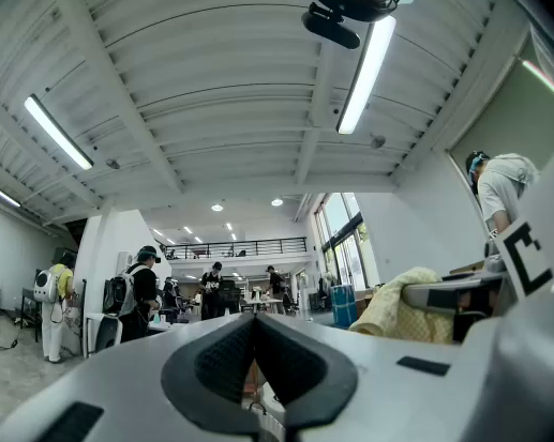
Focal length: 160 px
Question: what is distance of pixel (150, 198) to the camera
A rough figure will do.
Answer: 8 ft

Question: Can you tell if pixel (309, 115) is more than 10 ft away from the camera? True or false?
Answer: false

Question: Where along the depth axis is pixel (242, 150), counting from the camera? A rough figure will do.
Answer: 7 ft

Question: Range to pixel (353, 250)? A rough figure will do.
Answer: 16 ft

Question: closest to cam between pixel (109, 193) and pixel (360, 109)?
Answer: pixel (360, 109)

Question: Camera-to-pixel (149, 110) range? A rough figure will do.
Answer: 4 ft

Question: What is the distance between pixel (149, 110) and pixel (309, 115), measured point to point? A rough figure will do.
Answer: 6 ft

